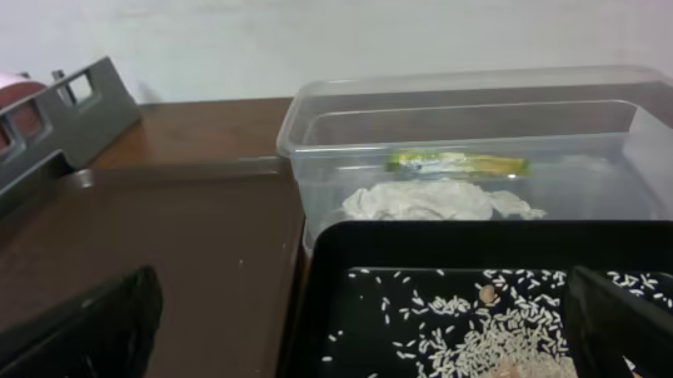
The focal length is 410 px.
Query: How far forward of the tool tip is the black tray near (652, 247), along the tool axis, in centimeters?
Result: Approx. 16.2 centimeters.
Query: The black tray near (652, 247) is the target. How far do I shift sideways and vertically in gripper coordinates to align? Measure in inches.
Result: It's 8.3 inches to the right and 4.3 inches down in the gripper's frame.
